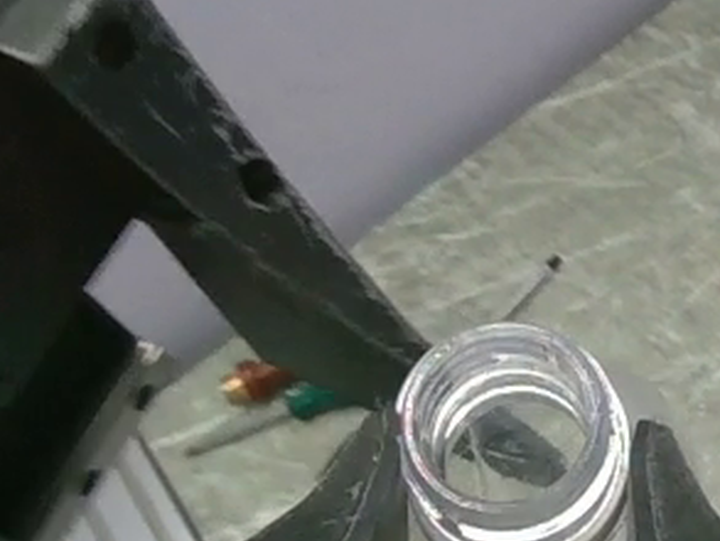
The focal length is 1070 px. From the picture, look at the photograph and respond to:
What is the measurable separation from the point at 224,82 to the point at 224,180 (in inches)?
18.14

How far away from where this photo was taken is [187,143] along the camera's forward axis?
0.18m

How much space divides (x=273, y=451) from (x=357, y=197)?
177 mm

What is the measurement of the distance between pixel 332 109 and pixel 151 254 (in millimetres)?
140

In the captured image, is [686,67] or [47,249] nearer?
[47,249]

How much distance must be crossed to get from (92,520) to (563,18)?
0.44 m

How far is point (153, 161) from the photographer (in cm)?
17.6

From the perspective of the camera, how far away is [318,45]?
647mm

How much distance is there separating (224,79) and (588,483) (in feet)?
1.76

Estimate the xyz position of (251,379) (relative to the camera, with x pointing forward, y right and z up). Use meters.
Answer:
(0.681, -0.063, -0.068)

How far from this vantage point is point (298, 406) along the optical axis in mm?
663

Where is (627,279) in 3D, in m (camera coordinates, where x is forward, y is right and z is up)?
(0.630, 0.162, -0.005)

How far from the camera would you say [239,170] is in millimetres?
187

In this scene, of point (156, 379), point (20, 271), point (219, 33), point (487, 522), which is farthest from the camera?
point (219, 33)

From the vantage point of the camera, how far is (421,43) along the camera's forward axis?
2.238 feet

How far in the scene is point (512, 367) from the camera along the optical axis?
0.439 feet

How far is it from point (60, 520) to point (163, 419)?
490 mm

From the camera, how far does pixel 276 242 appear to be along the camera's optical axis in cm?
18.8

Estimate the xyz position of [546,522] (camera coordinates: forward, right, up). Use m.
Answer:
(0.125, 0.022, -0.030)

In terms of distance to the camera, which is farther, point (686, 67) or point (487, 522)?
point (686, 67)

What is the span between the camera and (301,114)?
26.26 inches

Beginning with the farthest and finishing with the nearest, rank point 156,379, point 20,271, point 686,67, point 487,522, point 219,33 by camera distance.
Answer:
1. point 686,67
2. point 219,33
3. point 156,379
4. point 20,271
5. point 487,522

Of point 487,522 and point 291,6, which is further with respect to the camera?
point 291,6
